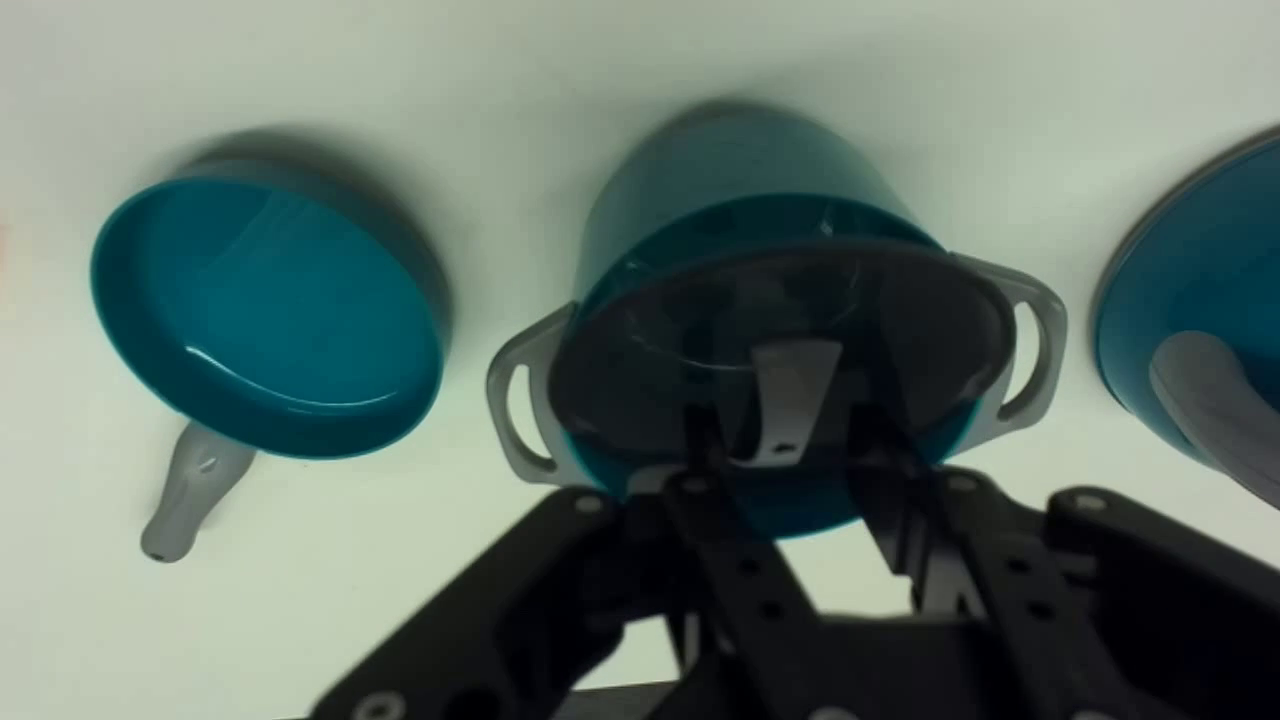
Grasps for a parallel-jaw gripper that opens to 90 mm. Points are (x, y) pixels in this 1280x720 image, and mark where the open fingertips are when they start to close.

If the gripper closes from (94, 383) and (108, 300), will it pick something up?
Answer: No

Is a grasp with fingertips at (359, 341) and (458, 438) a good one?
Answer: Yes

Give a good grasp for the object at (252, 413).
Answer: [[348, 340], [455, 404]]

